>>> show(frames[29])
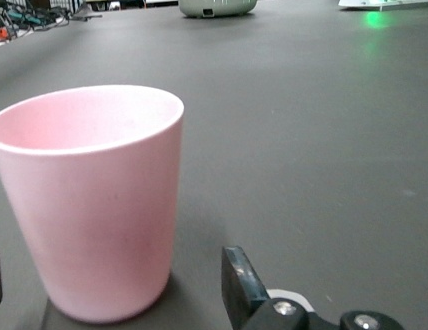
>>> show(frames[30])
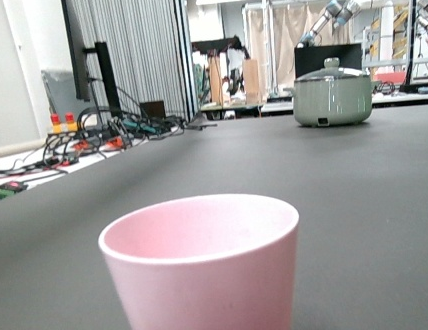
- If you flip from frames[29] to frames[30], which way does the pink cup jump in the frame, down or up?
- down
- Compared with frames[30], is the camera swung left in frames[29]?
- no
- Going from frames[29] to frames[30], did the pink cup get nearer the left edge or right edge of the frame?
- right edge
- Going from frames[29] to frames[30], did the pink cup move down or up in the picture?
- down
